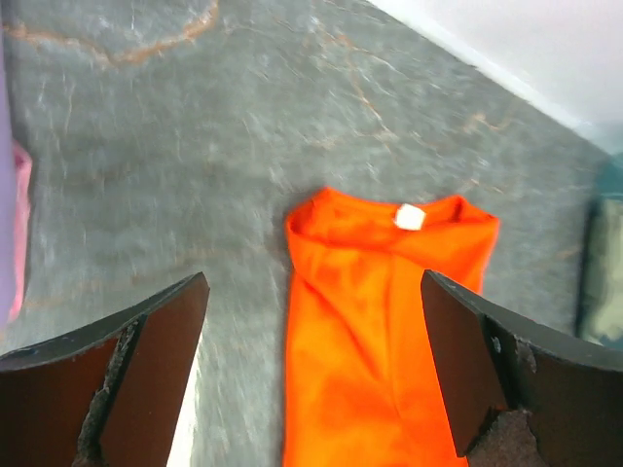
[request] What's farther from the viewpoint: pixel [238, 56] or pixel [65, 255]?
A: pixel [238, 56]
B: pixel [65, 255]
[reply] A: pixel [238, 56]
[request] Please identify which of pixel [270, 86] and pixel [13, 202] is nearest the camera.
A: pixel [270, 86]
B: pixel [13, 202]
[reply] B: pixel [13, 202]
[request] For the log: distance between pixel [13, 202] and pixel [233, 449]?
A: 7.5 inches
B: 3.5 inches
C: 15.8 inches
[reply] A: 7.5 inches
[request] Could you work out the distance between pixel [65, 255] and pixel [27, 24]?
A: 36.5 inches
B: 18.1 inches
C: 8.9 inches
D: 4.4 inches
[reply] D: 4.4 inches
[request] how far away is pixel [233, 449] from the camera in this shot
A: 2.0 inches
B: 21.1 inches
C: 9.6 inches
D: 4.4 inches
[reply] C: 9.6 inches
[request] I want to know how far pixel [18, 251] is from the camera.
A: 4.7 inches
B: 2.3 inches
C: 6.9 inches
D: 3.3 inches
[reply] C: 6.9 inches
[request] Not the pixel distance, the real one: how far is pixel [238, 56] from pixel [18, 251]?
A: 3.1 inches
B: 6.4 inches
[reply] B: 6.4 inches
